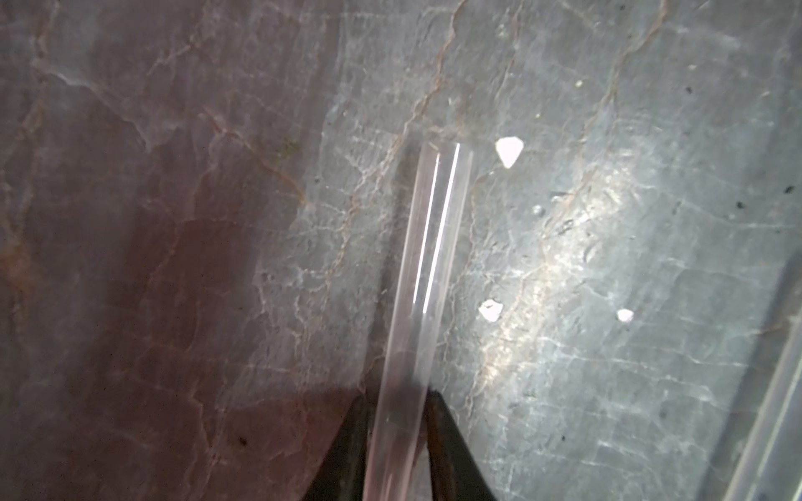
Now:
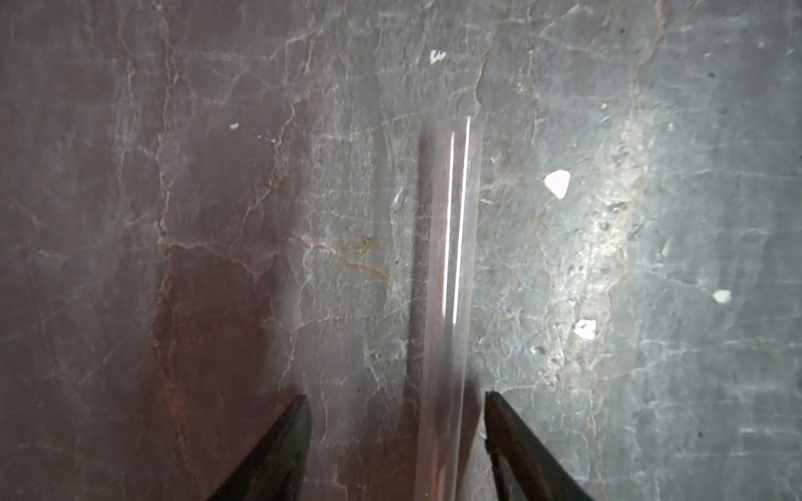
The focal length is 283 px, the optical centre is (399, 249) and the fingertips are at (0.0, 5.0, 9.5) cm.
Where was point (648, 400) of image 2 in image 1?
[527, 395]
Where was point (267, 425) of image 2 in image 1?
[127, 318]
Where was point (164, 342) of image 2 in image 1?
[17, 189]
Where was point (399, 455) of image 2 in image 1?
[268, 387]
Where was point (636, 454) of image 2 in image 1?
[501, 442]
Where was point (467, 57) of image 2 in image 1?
out of view
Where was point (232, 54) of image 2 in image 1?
out of view
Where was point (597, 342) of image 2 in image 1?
[497, 326]
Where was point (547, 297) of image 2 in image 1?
[463, 267]
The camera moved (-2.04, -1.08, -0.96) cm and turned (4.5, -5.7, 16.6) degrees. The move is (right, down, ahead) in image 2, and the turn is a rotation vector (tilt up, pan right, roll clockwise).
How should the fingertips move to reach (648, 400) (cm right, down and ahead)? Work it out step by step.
In image 1: (527, 395)
Lens distortion: small, but non-square pixels can throw off triangulation
Depth ~ 9.7 cm
Right of the camera ~ 8.6 cm
Down from the camera ~ 4.9 cm
Offset = (right, down, depth) - fingertips = (8.6, 4.9, 9.7) - (0.0, 5.0, 9.5) = (8.6, -0.1, 0.2) cm
Is that point where the fingertips would close? no
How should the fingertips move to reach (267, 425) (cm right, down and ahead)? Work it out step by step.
In image 1: (127, 318)
Lens distortion: small
Corrected for the turn = (127, 318) rotated by (-4.5, 5.7, -16.6) degrees = (200, 403)
Shift in x = 200 - 267 = -67 px
Pixels from centre = 200 - 399 = -199 px
Depth = (focal length * move right - pixels from centre * move ahead) / shift = (283 * (-2.04) - (-199) * (-0.96)) / (-67) = (-577.32 - 191.04) / (-67) = -768.36 / (-67) = 11.5 cm
Right of the camera ~ -5.4 cm
Down from the camera ~ 6.7 cm
Offset = (right, down, depth) - fingertips = (-5.4, 6.7, 11.5) - (0.0, 5.0, 9.5) = (-5.4, 1.7, 2.0) cm
Is that point where the fingertips would close? no
